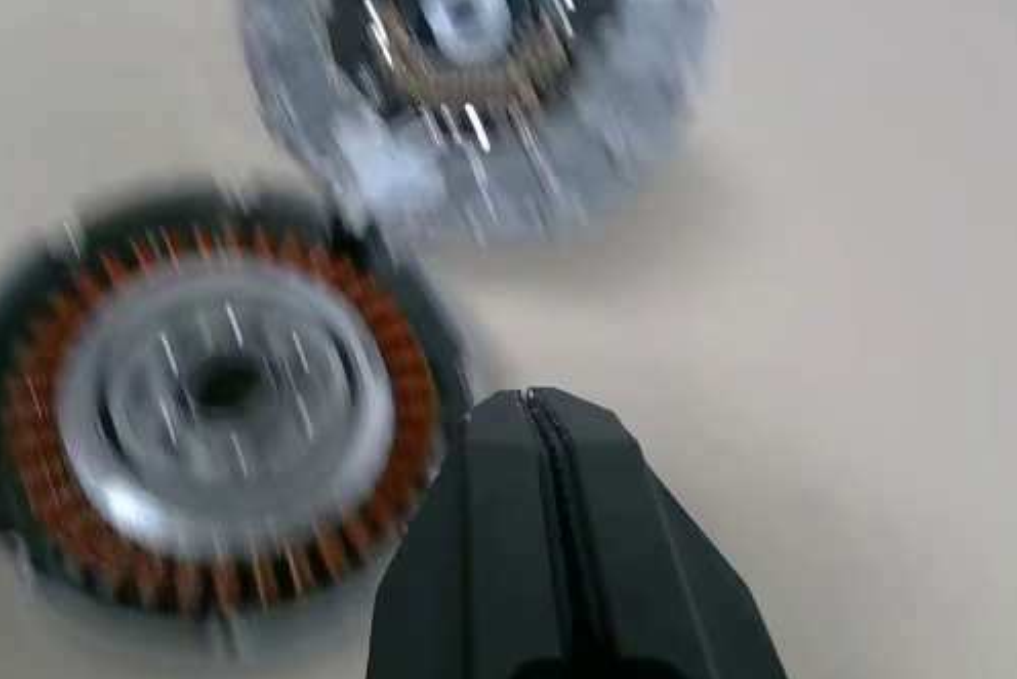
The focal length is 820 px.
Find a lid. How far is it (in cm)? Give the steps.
Position in the image: (478, 7)
Edge pixels: (245, 35), (706, 35)
Size in the image = 706 - 245 = 461 px
Actual size ~ 9.0 cm
Depth = focal length * actual size / size in the image = 820 * 9.0 / 461 = 16.0 cm
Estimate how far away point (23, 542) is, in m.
0.13
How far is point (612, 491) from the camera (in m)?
0.07
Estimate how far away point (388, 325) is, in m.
0.17
